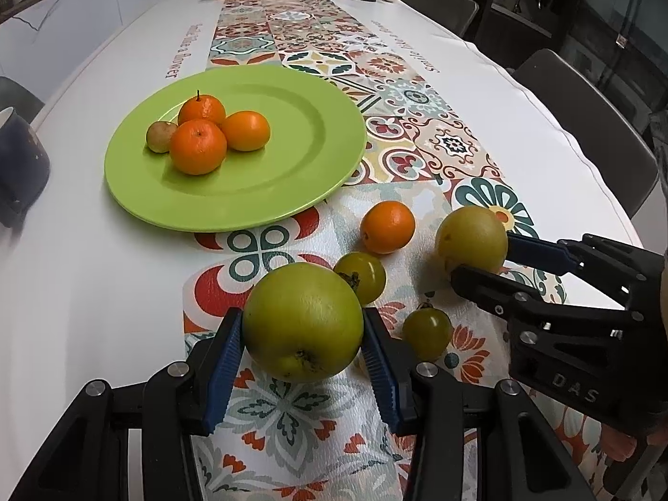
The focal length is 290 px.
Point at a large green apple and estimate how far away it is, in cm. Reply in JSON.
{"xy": [304, 316], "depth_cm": 9.5}
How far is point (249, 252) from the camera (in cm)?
18.0
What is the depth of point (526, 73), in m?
0.394
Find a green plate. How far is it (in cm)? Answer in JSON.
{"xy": [317, 145], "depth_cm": 22.3}
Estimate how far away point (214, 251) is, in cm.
17.9
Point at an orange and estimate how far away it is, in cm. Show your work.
Location: (388, 226)
Edge pixels: (376, 205), (398, 249)
Span in pixels = sqrt((398 - 376)^2 + (249 - 205)^2) = 49 px
True span: about 3.0 cm
Distance = focal length * true span / span in pixels = 290 * 3.0 / 49 = 17.8 cm
